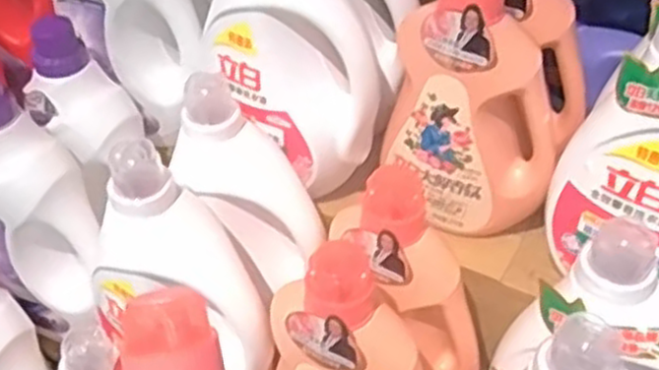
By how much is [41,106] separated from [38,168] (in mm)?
112

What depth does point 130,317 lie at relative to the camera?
1.414ft

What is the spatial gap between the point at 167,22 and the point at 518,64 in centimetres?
40.5

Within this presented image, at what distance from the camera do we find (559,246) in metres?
0.784

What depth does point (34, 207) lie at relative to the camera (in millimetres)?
794

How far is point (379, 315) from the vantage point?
66.1 cm

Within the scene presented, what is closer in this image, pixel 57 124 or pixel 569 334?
pixel 569 334

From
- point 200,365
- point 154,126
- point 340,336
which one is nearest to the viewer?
point 200,365

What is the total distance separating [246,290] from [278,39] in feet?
0.853

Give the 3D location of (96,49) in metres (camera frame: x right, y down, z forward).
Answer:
(-0.288, -0.167, 0.924)

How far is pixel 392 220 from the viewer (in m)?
0.711

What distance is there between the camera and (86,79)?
86.5 centimetres

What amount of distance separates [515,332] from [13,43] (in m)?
0.758

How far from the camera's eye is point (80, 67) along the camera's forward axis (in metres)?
0.867

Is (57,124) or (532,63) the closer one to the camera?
(532,63)

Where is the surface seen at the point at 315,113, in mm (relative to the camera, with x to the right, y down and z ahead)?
(-15, -76, 811)

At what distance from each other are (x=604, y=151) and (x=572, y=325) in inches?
8.07

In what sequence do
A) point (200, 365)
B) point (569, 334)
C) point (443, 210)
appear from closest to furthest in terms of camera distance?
point (200, 365) → point (569, 334) → point (443, 210)

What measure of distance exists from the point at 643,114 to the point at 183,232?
421 millimetres

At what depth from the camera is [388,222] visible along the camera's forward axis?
71.1cm

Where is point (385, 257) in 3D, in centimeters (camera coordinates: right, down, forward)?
(5.3, 6.9, 72.0)

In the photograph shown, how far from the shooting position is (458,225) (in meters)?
0.854

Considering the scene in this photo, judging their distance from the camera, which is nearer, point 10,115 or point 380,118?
point 10,115
